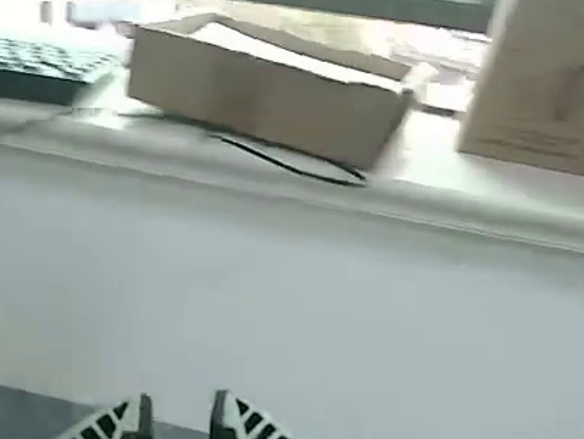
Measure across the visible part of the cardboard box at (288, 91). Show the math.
Actual span ~ 19.0 cm
Endpoints: (132, 52), (400, 120)
Apparent span = sqrt((400 - 132)**2 + (120 - 52)**2) = 276 px
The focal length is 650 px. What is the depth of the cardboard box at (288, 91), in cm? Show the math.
Depth = focal length * actual span / apparent span = 650 * 19.0 / 276 = 44.7 cm
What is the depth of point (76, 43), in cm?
54.9
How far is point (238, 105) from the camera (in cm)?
44.5
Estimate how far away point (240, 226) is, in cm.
48.4
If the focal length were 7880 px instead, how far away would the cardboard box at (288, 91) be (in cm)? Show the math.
Depth = focal length * actual span / apparent span = 7880 * 19.0 / 276 = 542.5 cm
